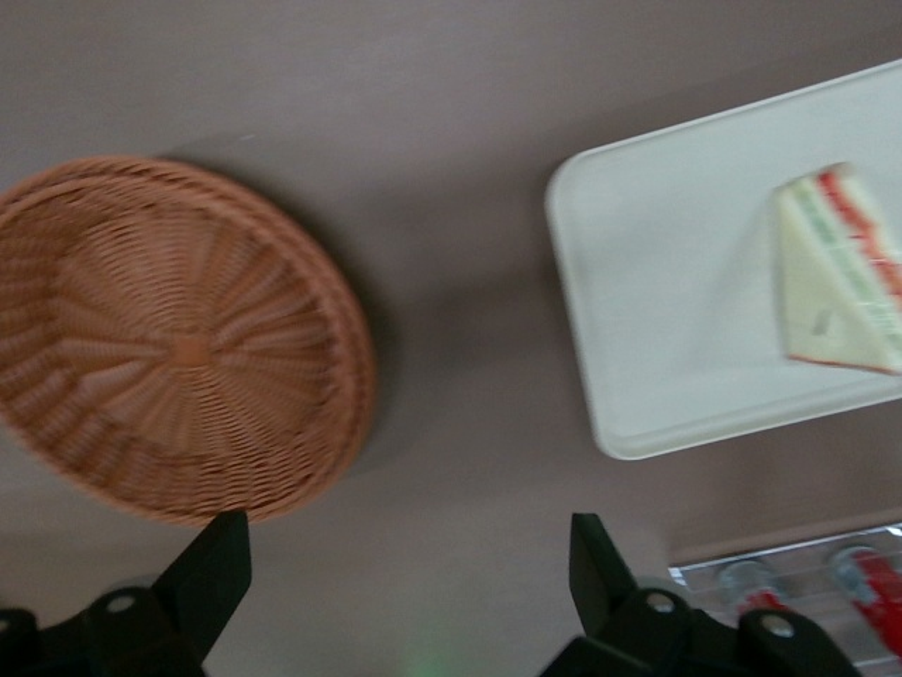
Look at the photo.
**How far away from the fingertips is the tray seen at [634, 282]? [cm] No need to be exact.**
The straight-line distance between the gripper tips and the tray is 31 cm.

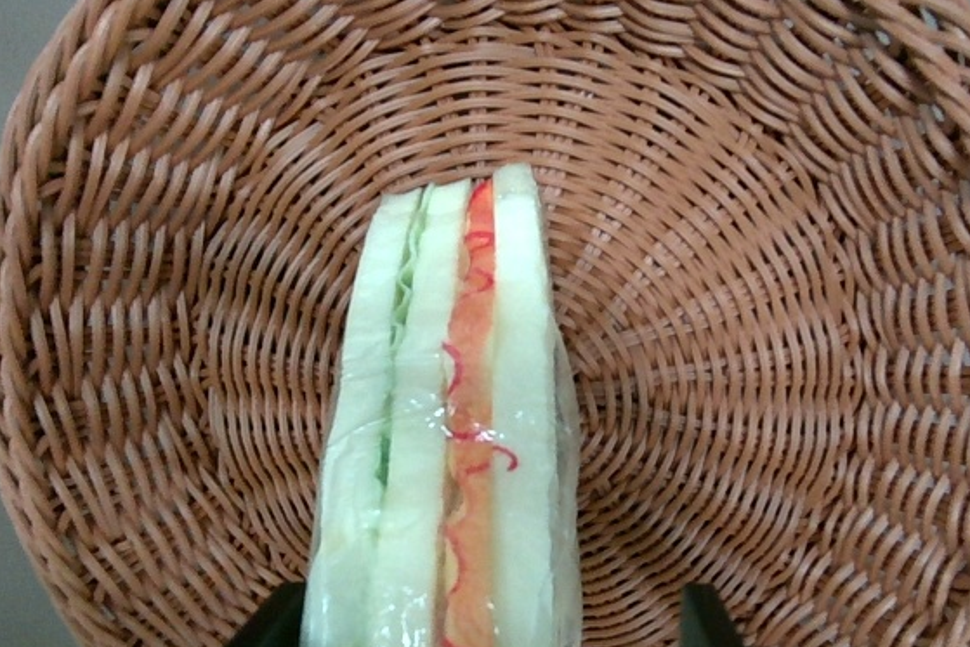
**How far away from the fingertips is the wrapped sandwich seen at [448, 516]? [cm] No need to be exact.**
The straight-line distance between the gripper tips and the wrapped sandwich seen at [448, 516] is 4 cm.

